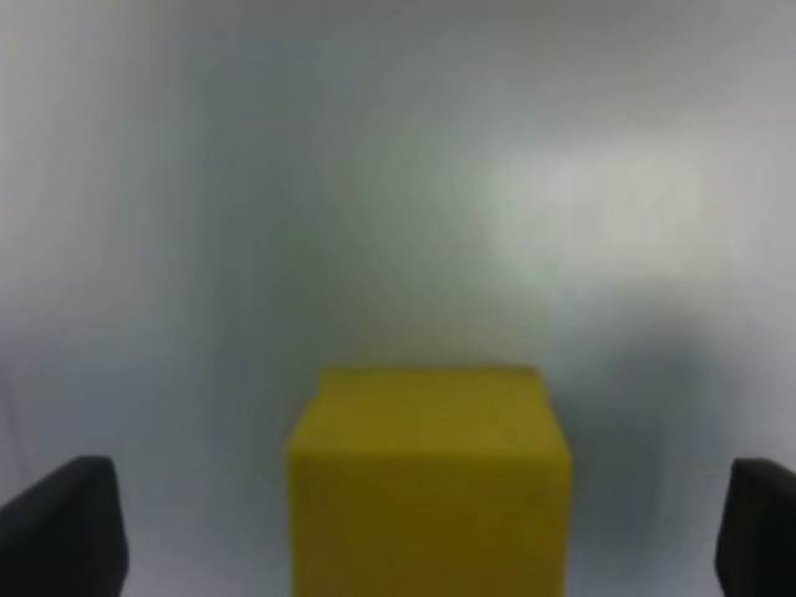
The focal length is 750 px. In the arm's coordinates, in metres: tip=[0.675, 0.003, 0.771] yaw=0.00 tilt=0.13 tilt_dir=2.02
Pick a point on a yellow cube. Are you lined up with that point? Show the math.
Yellow cube: at (429, 478)
Going straight down, the gripper lands at: (425, 487)
Error right in the image ≈ 0.001 m
Error up in the image ≈ 0.006 m
Image right, in the arm's axes = (cos(yaw), sin(yaw)) = (cos(0.00), sin(0.00)) = (1.000, 0.000)
Image up, in the arm's axes = (-sin(yaw), cos(yaw)) = (0.000, 1.000)
Move = error right × image right + error up × image up = 0.001 × (1.000, 0.000) + 0.006 × (0.000, 1.000) = (0.001, 0.006) m
Target = tip + move = (0.675, 0.003) + (0.001, 0.006) = (0.676, 0.009) m
Length of the move = √(0.001² + 0.006²) = 0.006 m
Lined up (within 0.02 m)? 0.006 < 0.02, so yes
